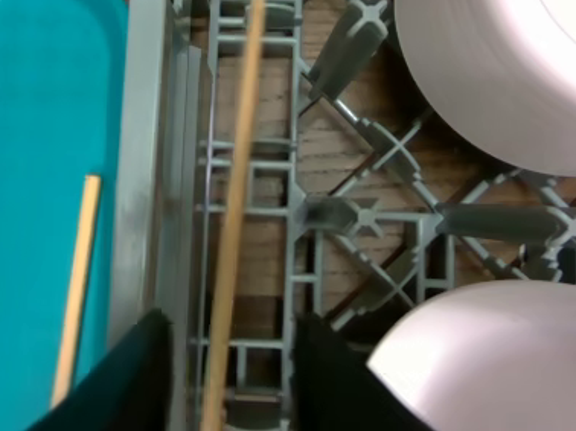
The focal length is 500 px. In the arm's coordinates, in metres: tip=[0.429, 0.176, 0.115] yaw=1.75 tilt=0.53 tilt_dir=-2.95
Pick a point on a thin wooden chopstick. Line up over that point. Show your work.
Thin wooden chopstick: pixel (226, 271)
Where the gripper would land: (234, 272)
Gap right in the image ≈ -0.004 m
Gap up in the image ≈ 0.001 m
Image right, in the arm's axes = (cos(yaw), sin(yaw)) = (cos(1.75), sin(1.75)) = (-0.178, 0.984)
Image up, in the arm's axes = (-sin(yaw), cos(yaw)) = (-0.984, -0.178)
Move = gap right · image right + gap up · image up = -0.004 · (-0.178, 0.984) + 0.001 · (-0.984, -0.178) = (0.000, -0.004) m
Target = tip + move = (0.429, 0.176) + (0.000, -0.004) = (0.429, 0.172) m
Distance to move = √(0.000² + (-0.004)²) = 0.004 m
Lined up before the move (within 0.02 m)? 0.004 < 0.02, so yes
